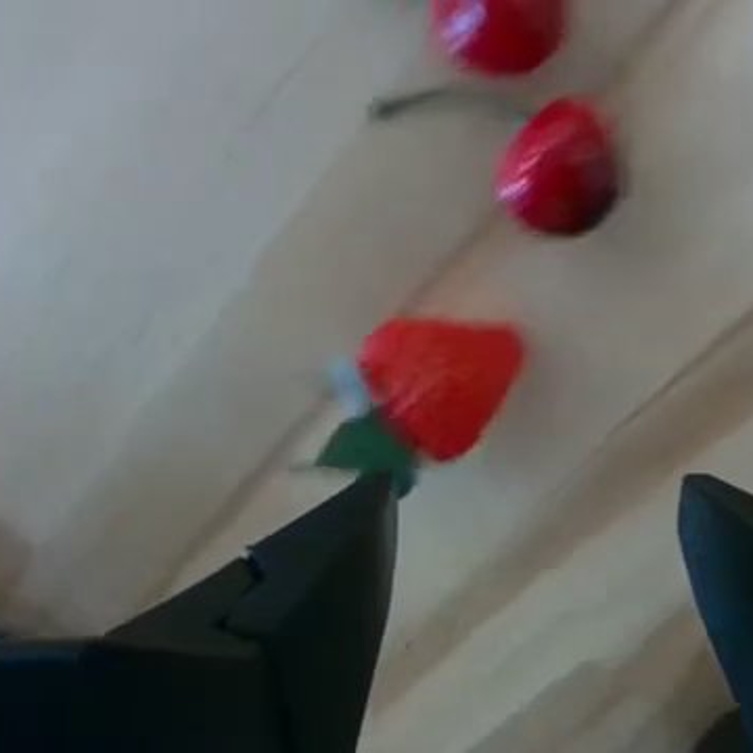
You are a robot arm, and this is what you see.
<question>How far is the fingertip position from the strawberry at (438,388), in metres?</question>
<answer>From the fingertips, the distance to the strawberry at (438,388) comes to 0.032 m.</answer>
